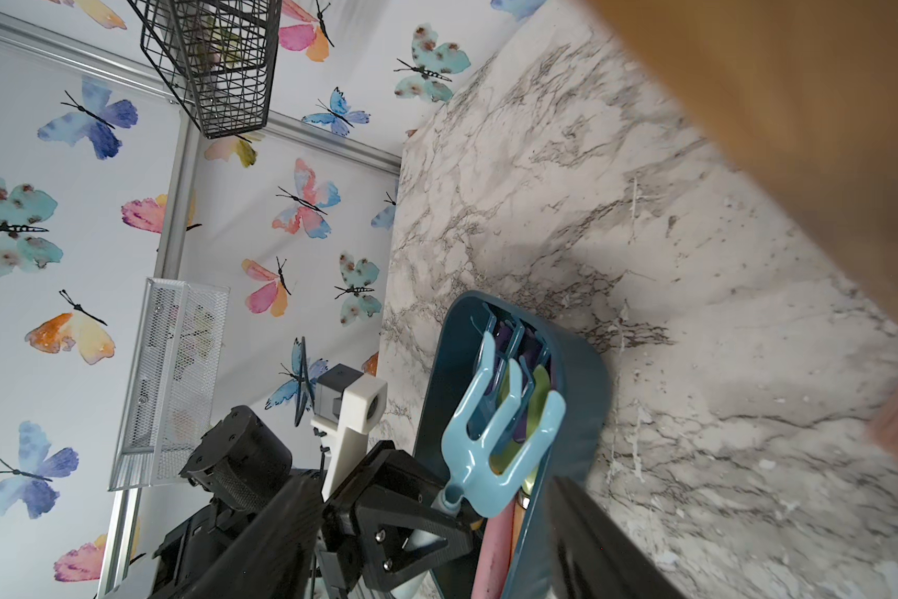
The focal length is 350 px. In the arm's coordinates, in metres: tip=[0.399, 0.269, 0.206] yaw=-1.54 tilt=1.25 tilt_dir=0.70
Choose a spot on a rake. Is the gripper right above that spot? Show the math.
Rake: pixel (487, 444)
Going straight down, the gripper lands at: (759, 479)
Gap right in the image ≈ -0.100 m
Gap up in the image ≈ 0.016 m
Image right, in the arm's axes = (cos(yaw), sin(yaw)) = (cos(-1.54), sin(-1.54)) = (0.031, -1.000)
Image up, in the arm's axes = (-sin(yaw), cos(yaw)) = (1.000, 0.031)
Move = gap right × image right + gap up × image up = -0.100 × (0.031, -1.000) + 0.016 × (1.000, 0.031) = (0.013, 0.100) m
Target = tip + move = (0.399, 0.269) + (0.013, 0.100) = (0.412, 0.369) m
Distance to move = √(0.013² + 0.100²) = 0.101 m
Lined up (within 0.02 m)? 0.101 ≥ 0.02, so no
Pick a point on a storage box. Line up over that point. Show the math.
Storage box: pixel (585, 402)
Going straight down, the gripper lands at: (759, 479)
Gap right in the image ≈ -0.065 m
Gap up in the image ≈ 0.040 m
Image right, in the arm's axes = (cos(yaw), sin(yaw)) = (cos(-1.54), sin(-1.54)) = (0.031, -1.000)
Image up, in the arm's axes = (-sin(yaw), cos(yaw)) = (1.000, 0.031)
Move = gap right × image right + gap up × image up = -0.065 × (0.031, -1.000) + 0.040 × (1.000, 0.031) = (0.038, 0.066) m
Target = tip + move = (0.399, 0.269) + (0.038, 0.066) = (0.437, 0.335) m
Distance to move = √(0.038² + 0.066²) = 0.076 m
Lined up before moving (within 0.02 m)? 0.076 ≥ 0.02, so no
